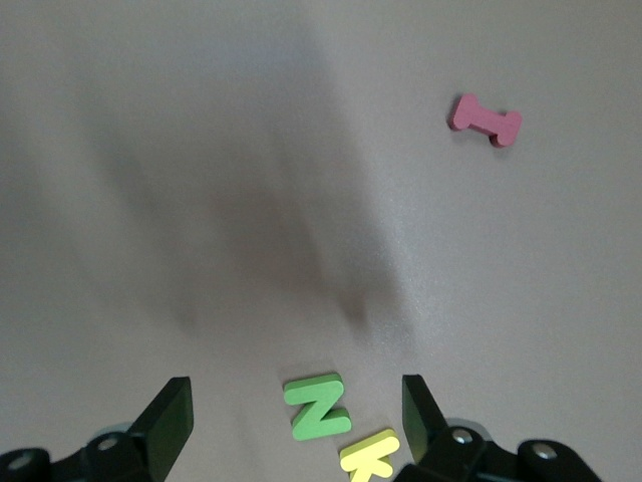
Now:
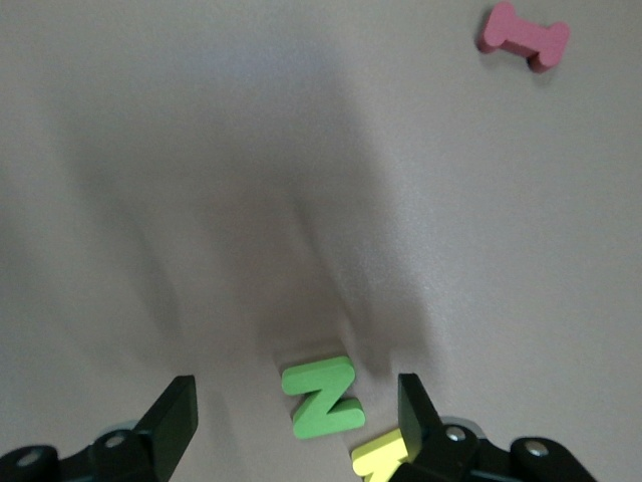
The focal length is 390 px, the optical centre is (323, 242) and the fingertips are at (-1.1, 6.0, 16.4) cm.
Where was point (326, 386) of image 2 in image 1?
[320, 398]
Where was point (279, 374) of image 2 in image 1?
[282, 387]
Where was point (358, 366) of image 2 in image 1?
[347, 382]
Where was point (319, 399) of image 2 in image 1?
[314, 408]
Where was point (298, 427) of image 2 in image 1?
[296, 430]
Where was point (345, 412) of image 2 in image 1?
[335, 419]
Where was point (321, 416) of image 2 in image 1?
[315, 422]
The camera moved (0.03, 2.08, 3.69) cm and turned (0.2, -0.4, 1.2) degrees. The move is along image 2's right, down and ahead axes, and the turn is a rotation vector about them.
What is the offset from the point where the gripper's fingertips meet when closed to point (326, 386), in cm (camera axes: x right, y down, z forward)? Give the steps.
Match in image 1: (320, 398)
Lens distortion: small
Corrected for the turn = (320, 398) rotated by (-0.2, 0.4, -1.2) degrees = (326, 400)
Disparity in y = 400 - 386 = 14 px
Pixels from centre = 400 - 242 = 158 px
Depth = (focal length * move down - pixels from centre * move ahead) / disparity = (390 * 2.08 - 158 * 3.69) / 14 = (811.2 - 583.02) / 14 = 228.18 / 14 = 16.3 cm
Right of the camera = (x - centre x) * depth / focal length = (326 - 323) * 16.3 / 390 = 0.1 cm
Down from the camera = (y - centre y) * depth / focal length = (386 - 242) * 16.3 / 390 = 6.0 cm
From the fingertips = (right, down, depth) - fingertips = (0.1, 6.0, 16.3) - (-1.1, 6.0, 16.4) = (1.2, 0.0, -0.1) cm
Would the fingertips close on that exact spot? yes
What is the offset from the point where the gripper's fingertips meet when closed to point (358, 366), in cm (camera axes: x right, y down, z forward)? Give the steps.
Match in image 1: (347, 382)
Lens distortion: small, but the parallax is too slight for a reliable depth
Depth ~ 16.8 cm
Right of the camera = (x - centre x) * depth / focal length = (358 - 323) * 16.8 / 390 = 1.5 cm
Down from the camera = (y - centre y) * depth / focal length = (366 - 242) * 16.8 / 390 = 5.3 cm
From the fingertips = (right, down, depth) - fingertips = (1.5, 5.3, 16.8) - (-1.1, 6.0, 16.4) = (2.6, -0.7, 0.4) cm
Would the fingertips close on that exact spot? maybe
